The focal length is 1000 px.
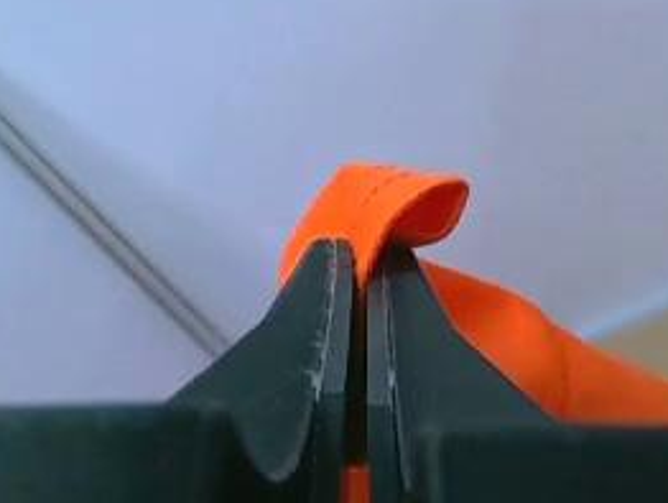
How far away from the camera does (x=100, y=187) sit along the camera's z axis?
124.3 cm

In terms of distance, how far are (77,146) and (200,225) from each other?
0.175 meters

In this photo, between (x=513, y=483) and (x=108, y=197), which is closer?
(x=513, y=483)

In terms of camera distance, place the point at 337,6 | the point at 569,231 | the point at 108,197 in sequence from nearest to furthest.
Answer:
the point at 337,6
the point at 569,231
the point at 108,197

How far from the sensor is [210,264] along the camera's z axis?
1.276m

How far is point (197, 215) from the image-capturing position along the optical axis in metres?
1.233

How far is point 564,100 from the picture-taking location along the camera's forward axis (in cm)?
99.5

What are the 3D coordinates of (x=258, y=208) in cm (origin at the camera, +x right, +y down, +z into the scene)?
(-8.8, -5.4, 119.7)

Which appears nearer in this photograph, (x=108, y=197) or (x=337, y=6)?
(x=337, y=6)

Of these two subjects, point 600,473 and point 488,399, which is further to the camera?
point 488,399

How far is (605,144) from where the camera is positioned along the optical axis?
101.2cm

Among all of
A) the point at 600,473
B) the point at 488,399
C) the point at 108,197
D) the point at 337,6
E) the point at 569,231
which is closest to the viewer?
the point at 600,473

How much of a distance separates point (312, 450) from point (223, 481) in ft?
0.106

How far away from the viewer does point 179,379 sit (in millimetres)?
1290

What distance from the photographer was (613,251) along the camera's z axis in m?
1.093

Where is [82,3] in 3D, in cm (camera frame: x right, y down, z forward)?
(-27.4, -27.1, 108.0)

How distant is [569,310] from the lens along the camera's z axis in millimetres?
1160

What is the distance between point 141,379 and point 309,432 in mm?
1198

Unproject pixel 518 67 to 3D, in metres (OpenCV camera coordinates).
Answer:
(0.186, -0.185, 0.986)

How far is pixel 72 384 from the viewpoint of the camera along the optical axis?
1.175 m

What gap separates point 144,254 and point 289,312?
3.955 feet

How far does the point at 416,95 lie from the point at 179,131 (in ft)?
0.954

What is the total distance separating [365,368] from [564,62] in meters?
0.915
